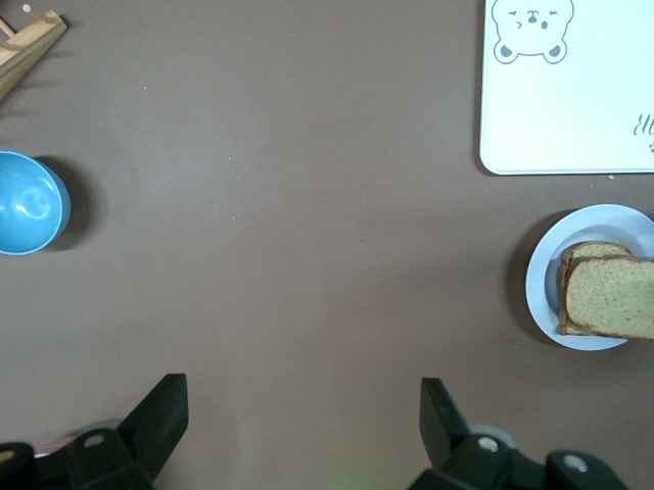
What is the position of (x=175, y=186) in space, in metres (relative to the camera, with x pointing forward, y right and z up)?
(0.568, -0.223, 0.091)

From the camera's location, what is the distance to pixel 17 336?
1.945 feet

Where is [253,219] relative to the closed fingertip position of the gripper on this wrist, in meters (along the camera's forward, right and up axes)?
(0.415, -0.101, 0.105)

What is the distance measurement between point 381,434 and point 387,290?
0.241 m

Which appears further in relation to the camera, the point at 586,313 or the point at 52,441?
the point at 52,441

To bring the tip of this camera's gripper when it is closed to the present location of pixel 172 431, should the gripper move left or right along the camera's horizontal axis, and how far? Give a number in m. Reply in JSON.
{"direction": "left", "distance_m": 0.044}

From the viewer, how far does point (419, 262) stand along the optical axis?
598 millimetres

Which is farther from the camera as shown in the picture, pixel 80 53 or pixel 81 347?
pixel 81 347

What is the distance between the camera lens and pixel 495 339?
0.622m

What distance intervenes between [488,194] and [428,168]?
9.9 cm

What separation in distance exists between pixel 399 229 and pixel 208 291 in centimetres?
29.9

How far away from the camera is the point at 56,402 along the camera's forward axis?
61.1cm

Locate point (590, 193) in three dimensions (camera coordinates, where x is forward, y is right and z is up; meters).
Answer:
(0.592, 0.392, 0.085)

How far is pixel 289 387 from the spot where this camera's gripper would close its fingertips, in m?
0.485

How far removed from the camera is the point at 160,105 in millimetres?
550

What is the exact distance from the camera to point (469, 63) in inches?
21.90

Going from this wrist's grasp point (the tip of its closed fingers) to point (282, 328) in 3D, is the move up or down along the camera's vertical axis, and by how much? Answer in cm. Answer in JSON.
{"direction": "down", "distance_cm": 5.8}

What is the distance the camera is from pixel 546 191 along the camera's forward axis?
1.931 ft

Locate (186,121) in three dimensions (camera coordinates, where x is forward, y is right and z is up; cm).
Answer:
(55.5, -20.2, 18.0)

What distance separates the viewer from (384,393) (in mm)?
628

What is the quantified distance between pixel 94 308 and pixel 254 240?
264 mm

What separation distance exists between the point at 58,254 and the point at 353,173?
44.8cm

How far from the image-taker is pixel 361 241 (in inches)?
23.22

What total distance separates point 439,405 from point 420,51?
54.4 cm
